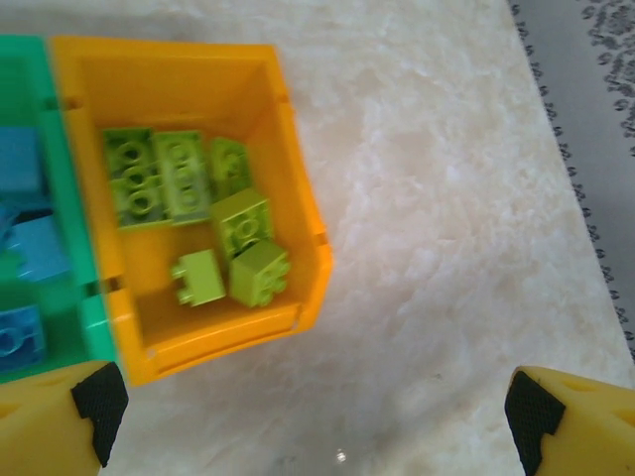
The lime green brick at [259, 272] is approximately 4.5 centimeters in width.
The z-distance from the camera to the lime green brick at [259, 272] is 23.3 centimeters.
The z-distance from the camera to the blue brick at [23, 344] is 20.9 centimeters.
